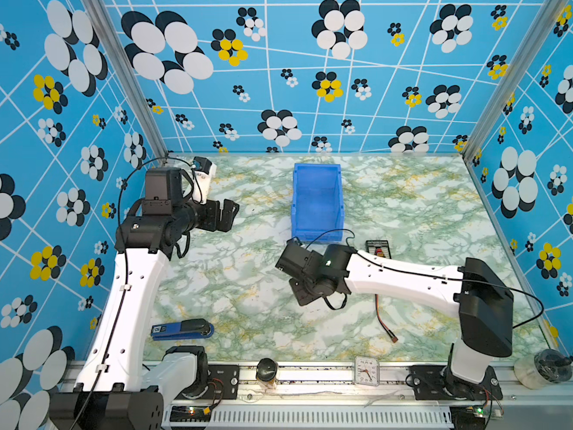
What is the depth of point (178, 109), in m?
1.111
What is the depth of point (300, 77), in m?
1.028
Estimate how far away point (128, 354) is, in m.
0.397
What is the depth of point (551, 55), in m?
0.861
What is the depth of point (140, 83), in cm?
103.1
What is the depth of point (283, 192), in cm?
111.0
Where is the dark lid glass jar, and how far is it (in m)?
(267, 369), 0.678 m
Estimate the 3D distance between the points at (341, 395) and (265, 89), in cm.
88.9
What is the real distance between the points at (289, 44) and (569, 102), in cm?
75.1
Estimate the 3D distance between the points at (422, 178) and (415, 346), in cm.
57.5
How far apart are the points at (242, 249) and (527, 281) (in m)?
0.855
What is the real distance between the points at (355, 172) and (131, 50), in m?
0.818
